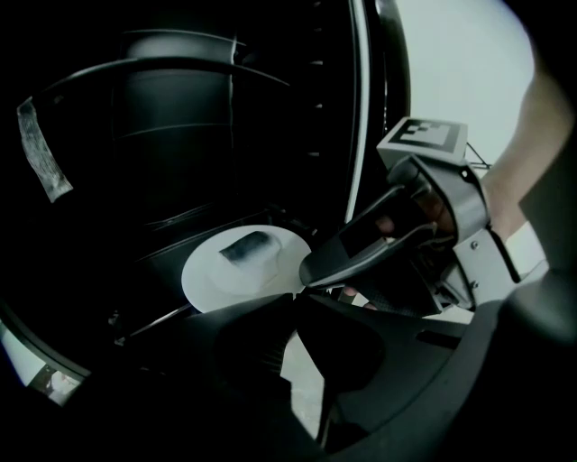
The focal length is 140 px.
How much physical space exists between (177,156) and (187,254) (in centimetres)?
20.0

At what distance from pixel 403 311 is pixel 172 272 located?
295 millimetres

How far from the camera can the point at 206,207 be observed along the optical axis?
11.85 inches

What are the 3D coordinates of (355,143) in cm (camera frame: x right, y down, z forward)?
(8.7, -11.9, 15.9)

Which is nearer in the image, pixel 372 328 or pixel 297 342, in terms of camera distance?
pixel 372 328

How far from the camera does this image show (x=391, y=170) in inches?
2.73

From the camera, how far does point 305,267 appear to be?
0.363 ft

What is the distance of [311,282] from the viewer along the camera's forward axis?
103 mm

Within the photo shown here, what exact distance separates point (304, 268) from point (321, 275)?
0.064 feet

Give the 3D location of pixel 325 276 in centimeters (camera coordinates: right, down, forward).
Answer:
(2.3, 3.3, 9.3)

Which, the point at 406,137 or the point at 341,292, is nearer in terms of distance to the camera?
the point at 406,137

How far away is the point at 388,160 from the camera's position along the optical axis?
80 millimetres

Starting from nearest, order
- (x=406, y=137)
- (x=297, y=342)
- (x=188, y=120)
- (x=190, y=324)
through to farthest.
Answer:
(x=190, y=324) < (x=406, y=137) < (x=188, y=120) < (x=297, y=342)

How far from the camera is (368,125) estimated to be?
0.475 feet

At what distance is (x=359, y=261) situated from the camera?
7.7 centimetres

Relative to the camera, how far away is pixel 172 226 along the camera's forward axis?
237 mm

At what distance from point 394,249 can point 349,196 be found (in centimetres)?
14.4
